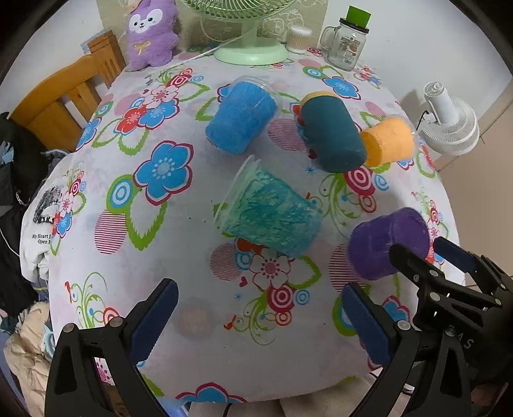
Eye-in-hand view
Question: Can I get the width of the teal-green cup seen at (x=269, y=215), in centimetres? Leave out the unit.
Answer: 8

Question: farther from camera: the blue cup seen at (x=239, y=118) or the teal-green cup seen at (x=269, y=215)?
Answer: blue cup

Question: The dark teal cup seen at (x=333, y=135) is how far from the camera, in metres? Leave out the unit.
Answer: 0.20

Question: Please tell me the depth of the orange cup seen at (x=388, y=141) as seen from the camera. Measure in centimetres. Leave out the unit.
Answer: 20

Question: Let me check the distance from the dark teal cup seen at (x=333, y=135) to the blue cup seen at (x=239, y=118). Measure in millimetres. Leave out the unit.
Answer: 106

